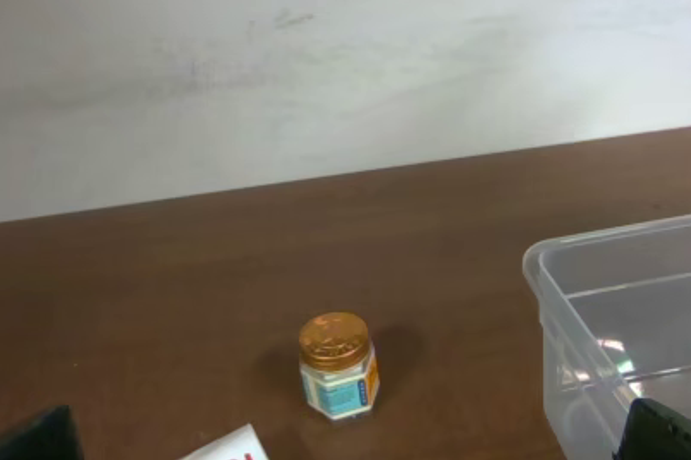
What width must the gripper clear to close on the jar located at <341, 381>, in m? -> 0.043 metres or so.
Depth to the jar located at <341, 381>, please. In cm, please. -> 30.8 centimetres from the camera.
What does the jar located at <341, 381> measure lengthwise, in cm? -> I make the jar located at <341, 381> about 6.0 centimetres.
